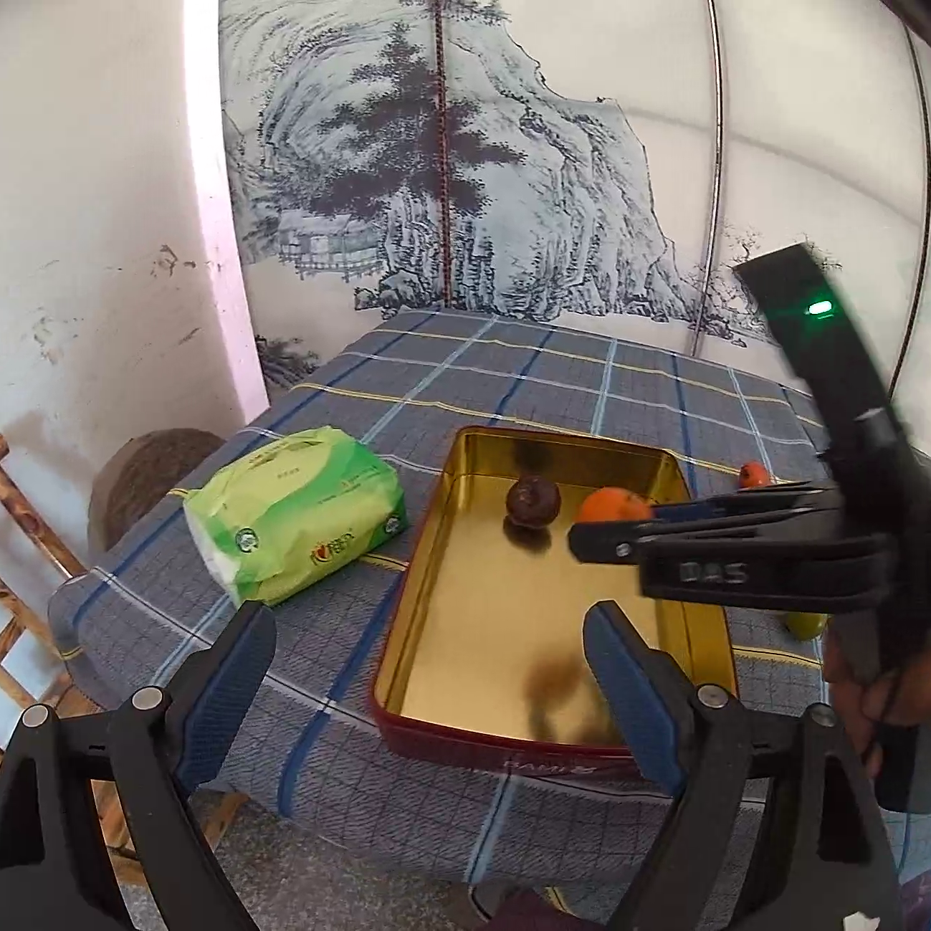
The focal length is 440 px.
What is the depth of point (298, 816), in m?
0.17
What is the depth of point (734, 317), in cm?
64.2
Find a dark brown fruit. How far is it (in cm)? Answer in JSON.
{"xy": [534, 499], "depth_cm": 30.6}
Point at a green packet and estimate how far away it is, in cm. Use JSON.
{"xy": [291, 512], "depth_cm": 25.9}
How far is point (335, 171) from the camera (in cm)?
68.6
